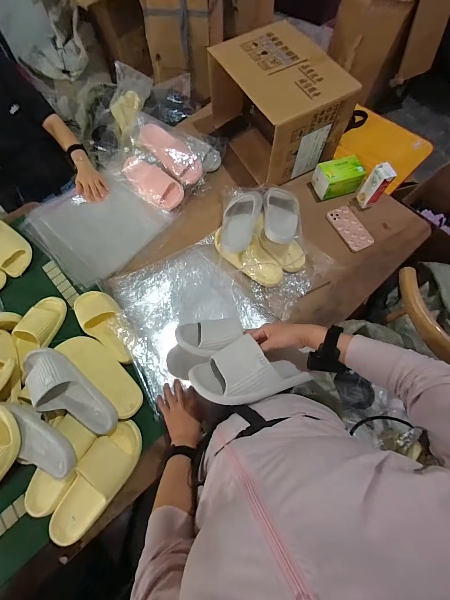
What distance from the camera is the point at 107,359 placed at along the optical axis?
644 mm

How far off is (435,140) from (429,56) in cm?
51.1

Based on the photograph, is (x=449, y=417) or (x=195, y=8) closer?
(x=449, y=417)

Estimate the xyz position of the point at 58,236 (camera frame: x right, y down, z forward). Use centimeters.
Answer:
(-52.5, -19.9, 79.7)

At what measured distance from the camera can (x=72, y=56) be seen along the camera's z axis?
1.510m

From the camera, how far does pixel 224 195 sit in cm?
84.4

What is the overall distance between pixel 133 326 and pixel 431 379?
622 mm

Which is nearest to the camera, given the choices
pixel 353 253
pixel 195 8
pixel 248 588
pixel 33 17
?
pixel 248 588

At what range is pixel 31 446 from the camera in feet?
1.737

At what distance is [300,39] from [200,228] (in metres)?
0.605

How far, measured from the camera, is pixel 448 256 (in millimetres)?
892

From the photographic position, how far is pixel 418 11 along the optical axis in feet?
3.975

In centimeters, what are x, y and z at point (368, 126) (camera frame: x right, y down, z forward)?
(54.1, -65.3, 95.3)

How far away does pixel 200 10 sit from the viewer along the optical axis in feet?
3.969

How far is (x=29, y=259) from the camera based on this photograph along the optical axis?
773mm

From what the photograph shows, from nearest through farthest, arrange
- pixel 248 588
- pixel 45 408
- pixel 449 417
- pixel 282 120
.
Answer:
pixel 248 588, pixel 449 417, pixel 45 408, pixel 282 120

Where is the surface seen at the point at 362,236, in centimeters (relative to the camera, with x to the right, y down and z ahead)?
(41.5, -19.0, 76.3)

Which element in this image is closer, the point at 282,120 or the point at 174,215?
the point at 282,120

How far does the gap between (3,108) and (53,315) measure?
761 mm

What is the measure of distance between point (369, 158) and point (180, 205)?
76.6cm

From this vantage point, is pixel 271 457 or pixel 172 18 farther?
pixel 172 18

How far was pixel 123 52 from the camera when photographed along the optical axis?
1557 millimetres

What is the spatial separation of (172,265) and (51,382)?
0.421 m
